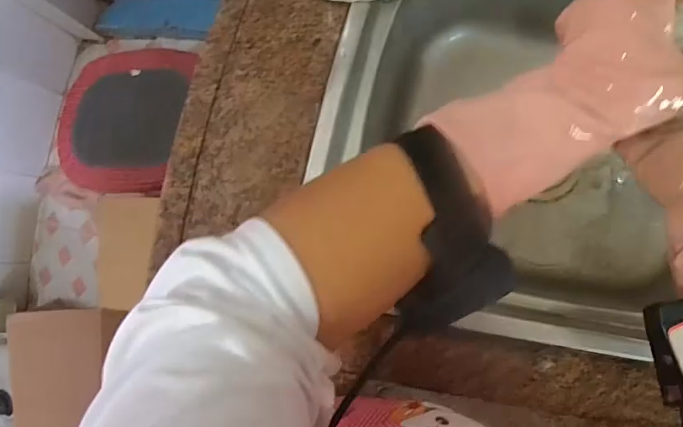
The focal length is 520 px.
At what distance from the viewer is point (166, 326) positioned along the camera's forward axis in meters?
0.188

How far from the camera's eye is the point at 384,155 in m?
0.238

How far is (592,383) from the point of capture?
1.239ft

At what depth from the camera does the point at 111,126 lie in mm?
1372

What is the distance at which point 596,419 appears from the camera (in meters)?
0.373

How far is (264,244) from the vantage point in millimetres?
216
